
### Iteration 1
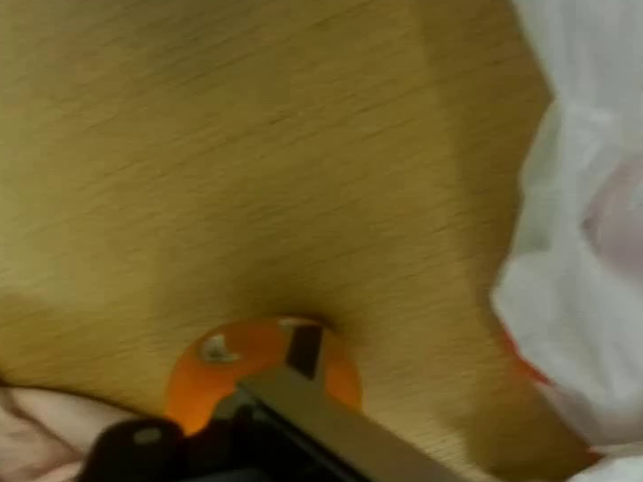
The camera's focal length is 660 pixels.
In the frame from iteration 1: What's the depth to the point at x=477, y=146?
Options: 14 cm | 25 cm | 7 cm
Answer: 25 cm

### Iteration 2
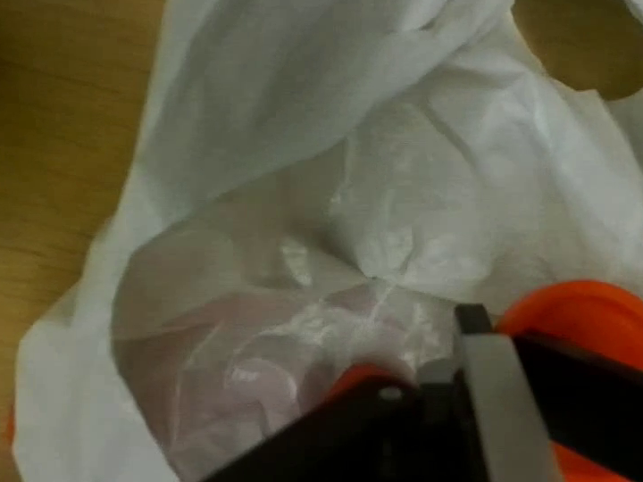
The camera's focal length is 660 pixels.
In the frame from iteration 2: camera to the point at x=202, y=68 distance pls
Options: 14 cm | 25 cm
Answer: 14 cm
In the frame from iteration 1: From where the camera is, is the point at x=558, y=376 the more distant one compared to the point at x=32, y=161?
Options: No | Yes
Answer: No
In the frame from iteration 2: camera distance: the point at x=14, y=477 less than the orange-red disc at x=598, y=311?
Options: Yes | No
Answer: No
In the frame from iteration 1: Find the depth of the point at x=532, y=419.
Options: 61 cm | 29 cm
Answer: 29 cm
